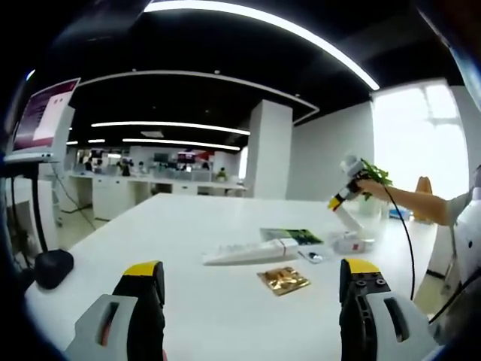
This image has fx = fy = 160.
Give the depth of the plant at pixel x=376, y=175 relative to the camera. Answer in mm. 822 millimetres
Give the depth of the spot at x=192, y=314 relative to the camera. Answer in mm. 131 millimetres
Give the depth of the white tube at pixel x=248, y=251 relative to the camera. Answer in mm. 282 millimetres
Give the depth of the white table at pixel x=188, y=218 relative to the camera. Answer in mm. 516 millimetres
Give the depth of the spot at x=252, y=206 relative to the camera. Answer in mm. 866 millimetres
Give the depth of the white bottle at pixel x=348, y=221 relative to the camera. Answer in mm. 413 millimetres
